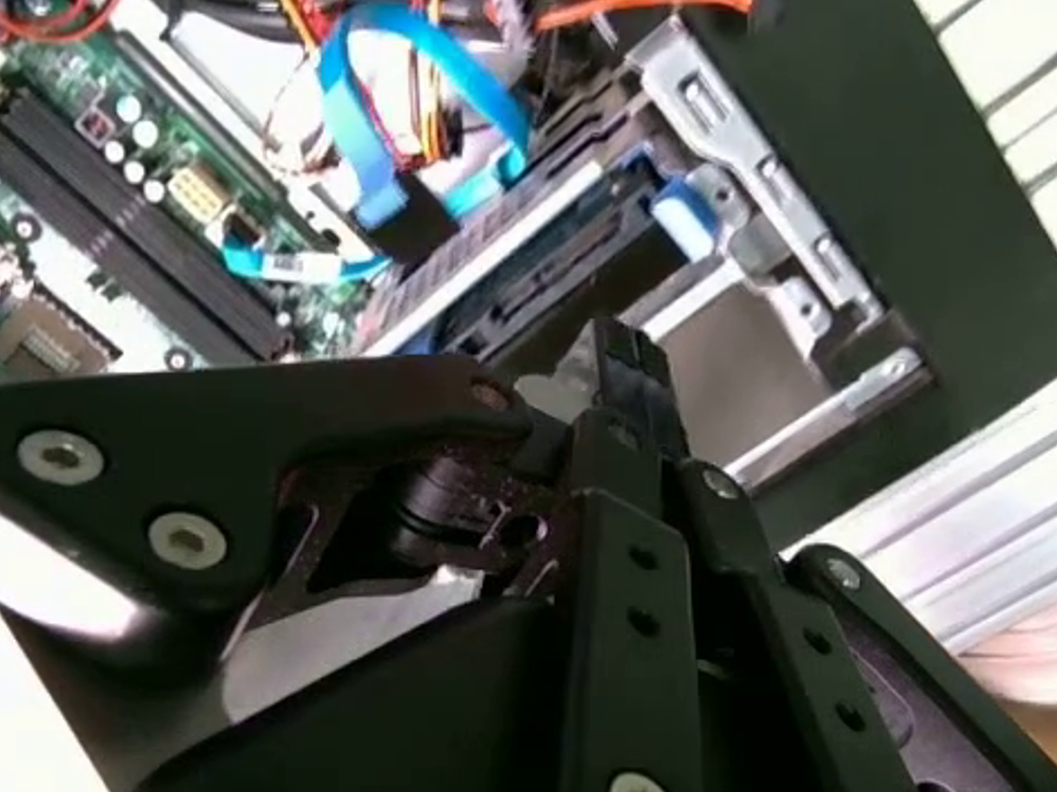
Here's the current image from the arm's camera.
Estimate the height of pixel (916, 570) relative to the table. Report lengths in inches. Pixel (916, 570) is 0.0 in above the table.
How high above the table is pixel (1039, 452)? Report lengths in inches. Pixel (1039, 452) is 0.0 in above the table.
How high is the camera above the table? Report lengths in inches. The lens's height over the table is 13.9 in.
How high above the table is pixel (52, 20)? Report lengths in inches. Pixel (52, 20) is 0.9 in above the table.
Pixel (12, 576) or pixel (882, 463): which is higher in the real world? Of pixel (12, 576) and pixel (882, 463), pixel (12, 576) is higher.
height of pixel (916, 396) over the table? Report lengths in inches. Measured up from the table, pixel (916, 396) is at 6.7 in.
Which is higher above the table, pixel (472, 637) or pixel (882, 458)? Of pixel (472, 637) and pixel (882, 458), pixel (472, 637) is higher.
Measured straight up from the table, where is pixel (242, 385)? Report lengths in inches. Measured up from the table, pixel (242, 385) is at 10.6 in.
